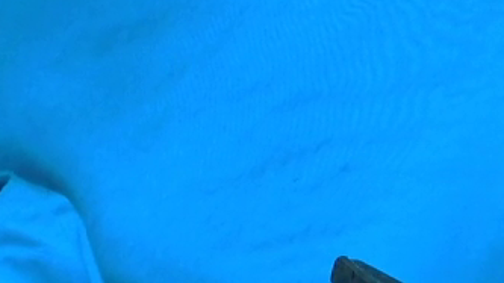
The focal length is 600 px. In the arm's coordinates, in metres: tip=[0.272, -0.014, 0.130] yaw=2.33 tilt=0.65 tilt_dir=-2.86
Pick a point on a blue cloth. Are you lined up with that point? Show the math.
Blue cloth: pixel (253, 56)
Going straight down, the gripper lands at: (72, 159)
Offset right in the image ≈ 0.082 m
Offset up in the image ≈ 0.040 m
Image right, in the arm's axes = (cos(yaw), sin(yaw)) = (cos(2.33), sin(2.33)) = (-0.688, 0.725)
Image up, in the arm's axes = (-sin(yaw), cos(yaw)) = (-0.725, -0.688)
Move = offset right × image right + offset up × image up = 0.082 × (-0.688, 0.725) + 0.040 × (-0.725, -0.688) = (-0.085, 0.032) m
New position = tip + move = (0.272, -0.014) + (-0.085, 0.032) = (0.187, 0.018) m
Distance to move = √((-0.085)² + 0.032²) = 0.091 m
Lined up (within 0.02 m)? 0.091 ≥ 0.02, so no
